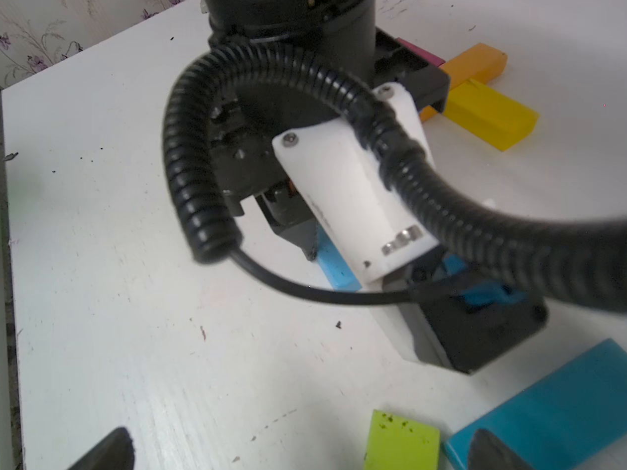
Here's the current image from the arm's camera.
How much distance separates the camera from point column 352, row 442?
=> Looks like 0.159 m.
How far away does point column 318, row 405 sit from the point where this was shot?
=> 0.170 m.
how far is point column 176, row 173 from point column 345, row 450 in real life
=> It comes to 0.148 m.
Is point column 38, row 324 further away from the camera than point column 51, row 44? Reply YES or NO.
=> NO
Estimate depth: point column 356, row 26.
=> About 0.118 m.
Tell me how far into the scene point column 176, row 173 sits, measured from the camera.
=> Point column 176, row 173 sits about 0.065 m away.
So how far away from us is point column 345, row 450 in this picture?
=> I'd estimate 0.158 m.
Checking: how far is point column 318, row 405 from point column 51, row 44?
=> I get 0.625 m.
